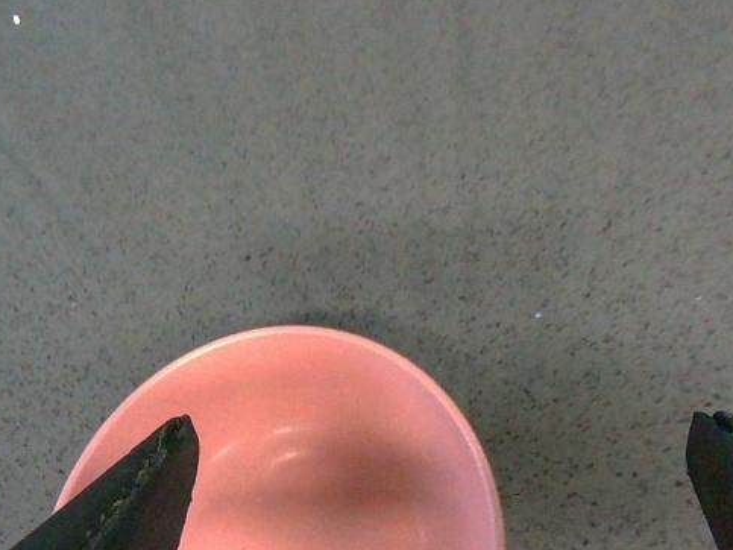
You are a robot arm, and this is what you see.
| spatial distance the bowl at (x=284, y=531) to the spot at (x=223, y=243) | 5.9 in. |
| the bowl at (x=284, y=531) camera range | 9.1 in. |
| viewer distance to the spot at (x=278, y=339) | 8.6 in. |
